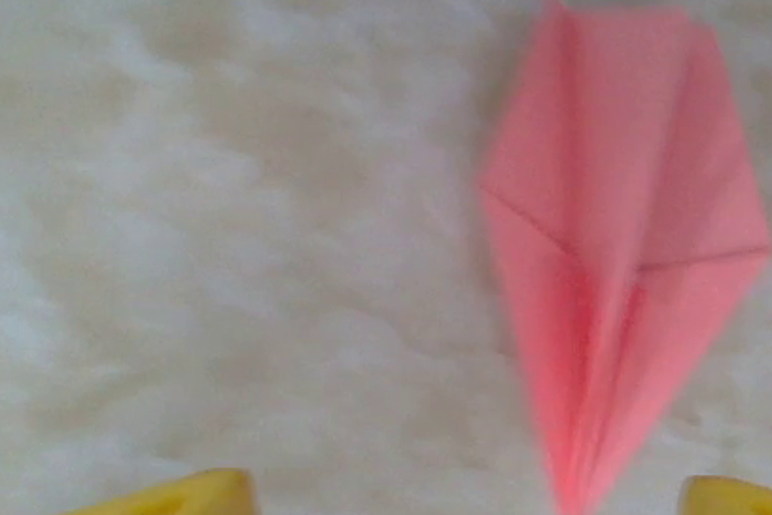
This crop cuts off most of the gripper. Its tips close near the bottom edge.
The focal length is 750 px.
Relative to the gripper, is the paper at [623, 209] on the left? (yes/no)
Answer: No.
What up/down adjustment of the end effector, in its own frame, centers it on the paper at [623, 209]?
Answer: 36 millimetres down.
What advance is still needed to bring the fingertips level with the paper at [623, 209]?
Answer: 177 millimetres.
